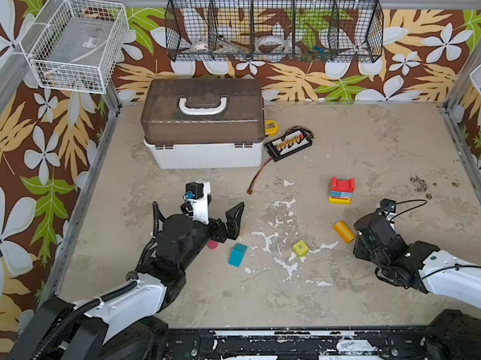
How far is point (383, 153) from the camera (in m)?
1.101
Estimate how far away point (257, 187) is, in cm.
102.1
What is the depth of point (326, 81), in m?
1.190
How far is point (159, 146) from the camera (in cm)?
94.0
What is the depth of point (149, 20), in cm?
100.9
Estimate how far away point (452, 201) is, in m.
0.991
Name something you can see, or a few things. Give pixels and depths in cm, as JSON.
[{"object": "red arch block", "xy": [337, 184], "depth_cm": 95.1}, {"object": "black base rail", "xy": [357, 348], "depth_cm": 76.4}, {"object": "white wire basket", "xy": [75, 43], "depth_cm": 87.3}, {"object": "brown lid white toolbox", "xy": [206, 124], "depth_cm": 89.1}, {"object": "black charging board", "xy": [296, 138], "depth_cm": 111.0}, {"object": "teal triangular block", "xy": [236, 255], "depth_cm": 88.1}]
